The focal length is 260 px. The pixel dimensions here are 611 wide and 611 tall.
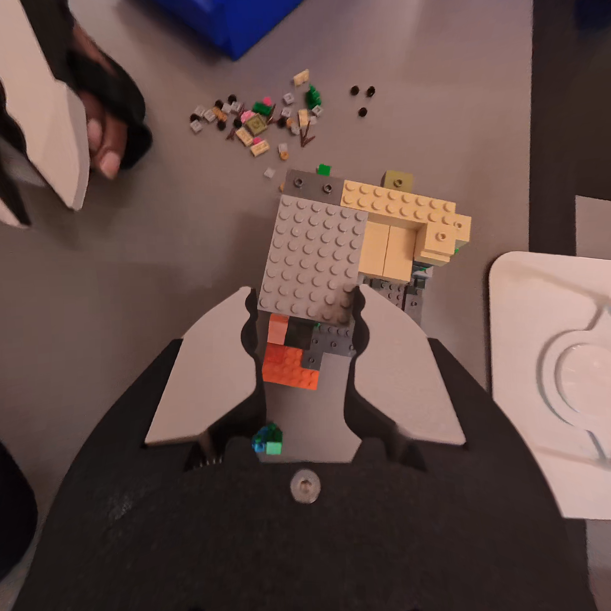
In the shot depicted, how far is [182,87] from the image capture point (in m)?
0.25

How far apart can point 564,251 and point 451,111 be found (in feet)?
0.59

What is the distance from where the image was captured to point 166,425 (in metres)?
0.06

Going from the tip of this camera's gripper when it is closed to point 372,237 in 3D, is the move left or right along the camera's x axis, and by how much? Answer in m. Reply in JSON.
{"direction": "right", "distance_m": 0.038}

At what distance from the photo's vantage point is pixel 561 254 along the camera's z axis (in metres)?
0.25

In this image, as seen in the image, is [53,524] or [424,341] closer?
[53,524]

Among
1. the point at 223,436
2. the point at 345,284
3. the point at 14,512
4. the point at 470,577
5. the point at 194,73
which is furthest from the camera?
the point at 194,73

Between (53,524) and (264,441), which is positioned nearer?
(53,524)

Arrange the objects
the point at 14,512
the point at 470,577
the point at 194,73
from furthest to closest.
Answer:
the point at 194,73, the point at 14,512, the point at 470,577

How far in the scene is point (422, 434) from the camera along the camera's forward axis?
0.06m

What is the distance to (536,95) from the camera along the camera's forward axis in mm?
273

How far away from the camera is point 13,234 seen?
0.731 ft

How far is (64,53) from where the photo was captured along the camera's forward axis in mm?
123

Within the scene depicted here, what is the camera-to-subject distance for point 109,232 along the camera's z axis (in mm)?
228

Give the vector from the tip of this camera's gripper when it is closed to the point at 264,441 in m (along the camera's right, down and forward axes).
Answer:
(-0.032, 0.113, 0.053)

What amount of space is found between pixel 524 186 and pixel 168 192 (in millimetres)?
347

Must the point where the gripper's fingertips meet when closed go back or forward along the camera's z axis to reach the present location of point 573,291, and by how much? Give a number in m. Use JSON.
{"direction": "forward", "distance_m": 0.096}

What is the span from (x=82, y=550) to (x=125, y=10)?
1.405 ft

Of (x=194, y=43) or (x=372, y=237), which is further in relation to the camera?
(x=194, y=43)

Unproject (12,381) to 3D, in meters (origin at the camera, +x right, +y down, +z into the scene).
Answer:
(-0.236, 0.061, 0.206)

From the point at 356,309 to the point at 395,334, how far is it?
0.03m

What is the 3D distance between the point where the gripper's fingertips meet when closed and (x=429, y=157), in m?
0.22

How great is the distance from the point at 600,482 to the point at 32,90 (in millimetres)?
461

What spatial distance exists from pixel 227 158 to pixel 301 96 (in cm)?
10.1

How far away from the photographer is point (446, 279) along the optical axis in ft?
0.79

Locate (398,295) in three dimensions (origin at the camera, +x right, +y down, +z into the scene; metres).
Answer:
(0.076, -0.008, 0.209)

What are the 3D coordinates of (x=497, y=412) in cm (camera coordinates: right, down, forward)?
(5.0, 2.8, 6.7)
